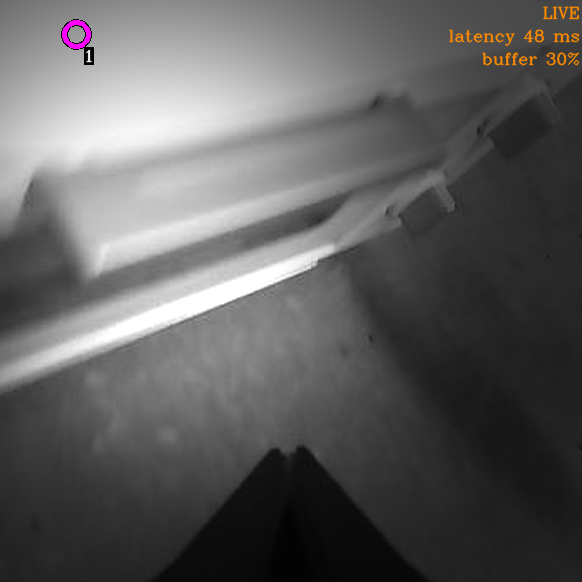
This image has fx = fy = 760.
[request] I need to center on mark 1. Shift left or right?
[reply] In this image, mark 1 sits on the gripper's left.
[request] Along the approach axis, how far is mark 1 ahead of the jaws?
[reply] Along the gripper's pointing direction, mark 1 lies ahead of the fingertips by 8.6cm.
